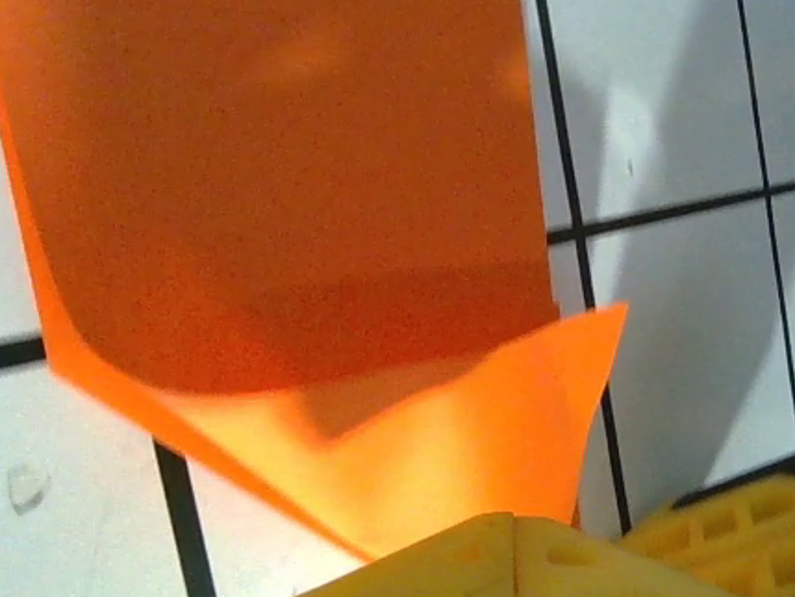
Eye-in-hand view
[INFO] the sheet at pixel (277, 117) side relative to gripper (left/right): left
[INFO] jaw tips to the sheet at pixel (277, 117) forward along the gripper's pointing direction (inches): 2.0
